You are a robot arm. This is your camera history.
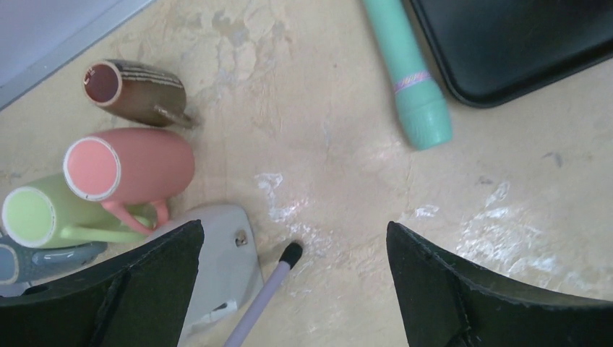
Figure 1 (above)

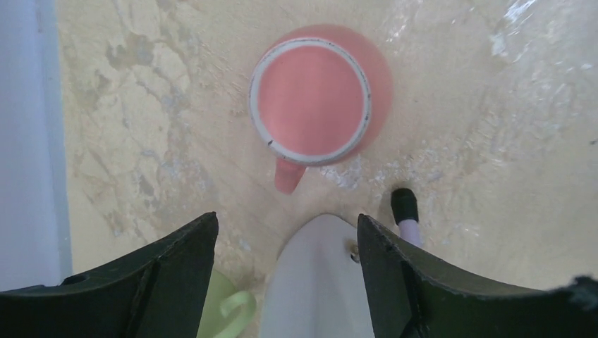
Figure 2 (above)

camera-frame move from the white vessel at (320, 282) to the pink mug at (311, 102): 0.8 cm left, 10.3 cm up and 6.8 cm back
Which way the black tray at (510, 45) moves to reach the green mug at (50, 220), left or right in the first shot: left.
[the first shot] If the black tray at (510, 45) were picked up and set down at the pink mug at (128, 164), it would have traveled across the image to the left.
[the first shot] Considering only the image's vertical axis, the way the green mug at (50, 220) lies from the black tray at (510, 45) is down.
